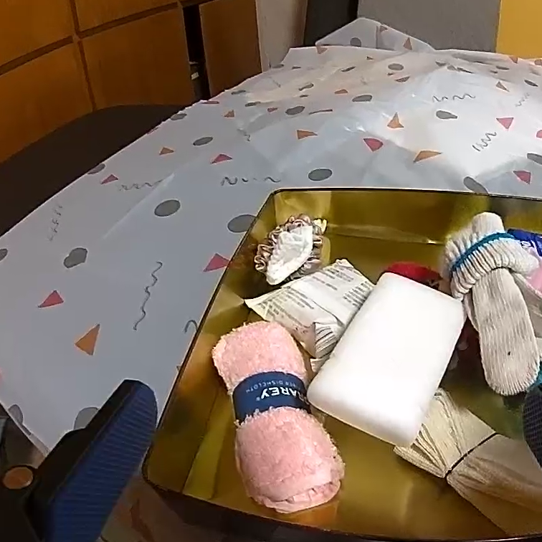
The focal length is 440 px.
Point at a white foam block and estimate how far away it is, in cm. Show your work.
Pixel: (383, 372)
Edge pixels: (342, 334), (441, 379)
Span in pixels = √((441 - 342)² + (379 - 334)²) = 109 px
True span ≈ 5.7 cm
Distance from the camera = focal length · true span / span in pixels = 440 · 5.7 / 109 = 23.0 cm
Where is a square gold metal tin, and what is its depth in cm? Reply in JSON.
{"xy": [387, 501], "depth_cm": 21.4}
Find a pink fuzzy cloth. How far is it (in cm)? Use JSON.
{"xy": [288, 459], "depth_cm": 20.0}
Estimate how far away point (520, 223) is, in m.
0.37
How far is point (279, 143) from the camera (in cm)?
55.5
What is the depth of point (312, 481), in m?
0.20
